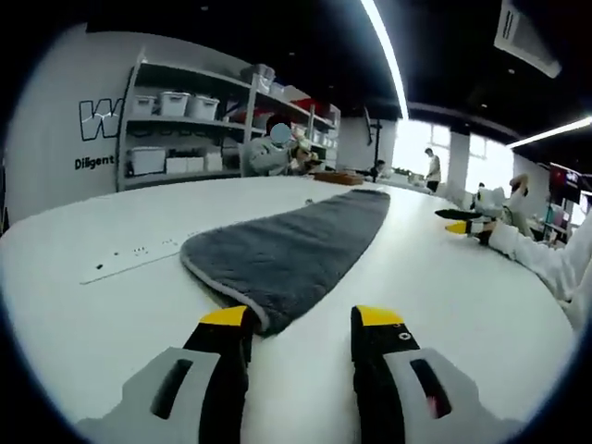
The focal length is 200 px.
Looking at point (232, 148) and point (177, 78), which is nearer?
point (177, 78)

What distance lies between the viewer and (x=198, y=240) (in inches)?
8.25

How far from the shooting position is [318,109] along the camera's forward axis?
179.69 inches

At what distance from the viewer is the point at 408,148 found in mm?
4922

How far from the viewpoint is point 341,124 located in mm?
5734

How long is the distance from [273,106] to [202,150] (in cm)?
144.0

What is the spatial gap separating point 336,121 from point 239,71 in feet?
9.71

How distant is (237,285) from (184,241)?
0.13 meters

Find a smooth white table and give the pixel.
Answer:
(462,305)

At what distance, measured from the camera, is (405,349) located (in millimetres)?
65

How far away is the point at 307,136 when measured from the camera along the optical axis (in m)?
3.35

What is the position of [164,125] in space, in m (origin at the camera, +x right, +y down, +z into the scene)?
(-1.611, -1.136, 1.704)

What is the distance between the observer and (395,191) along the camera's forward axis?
4.022ft

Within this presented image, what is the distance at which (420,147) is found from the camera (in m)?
4.71

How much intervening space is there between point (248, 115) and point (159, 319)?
2472 millimetres

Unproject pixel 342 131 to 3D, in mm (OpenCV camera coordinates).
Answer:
(1367, -2868, 5735)

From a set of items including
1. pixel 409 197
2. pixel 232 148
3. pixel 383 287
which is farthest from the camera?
pixel 232 148

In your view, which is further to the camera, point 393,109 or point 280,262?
point 393,109
